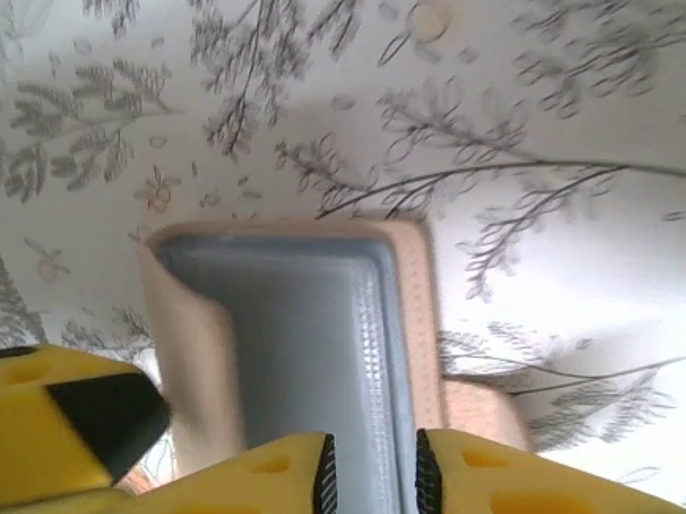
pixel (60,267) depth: 214mm
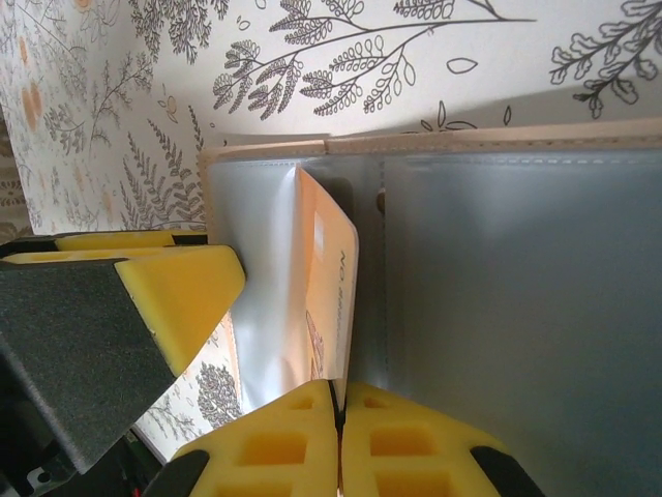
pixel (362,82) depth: 100mm
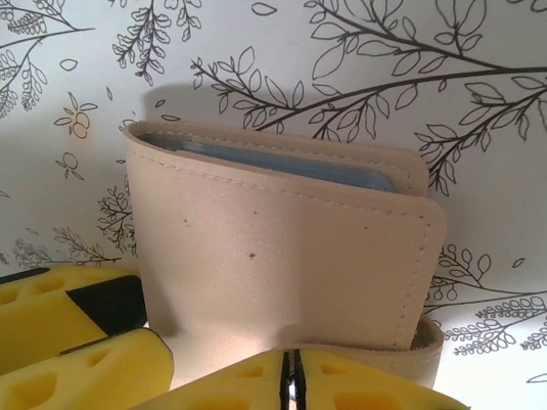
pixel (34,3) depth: 109mm
